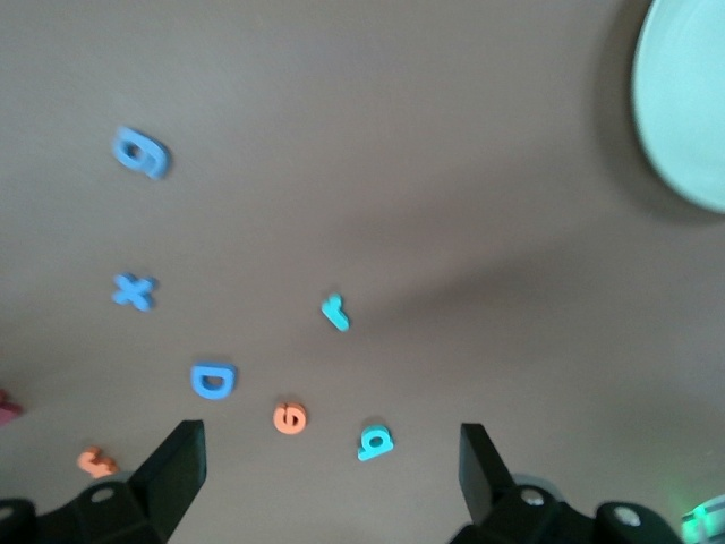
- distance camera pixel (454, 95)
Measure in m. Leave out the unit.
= 0.297
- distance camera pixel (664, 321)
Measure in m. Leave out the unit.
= 0.354
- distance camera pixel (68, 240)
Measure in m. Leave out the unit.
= 0.313
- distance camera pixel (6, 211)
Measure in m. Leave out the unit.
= 0.305
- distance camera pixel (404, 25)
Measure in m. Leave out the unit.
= 0.284
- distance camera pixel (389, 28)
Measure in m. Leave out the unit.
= 0.284
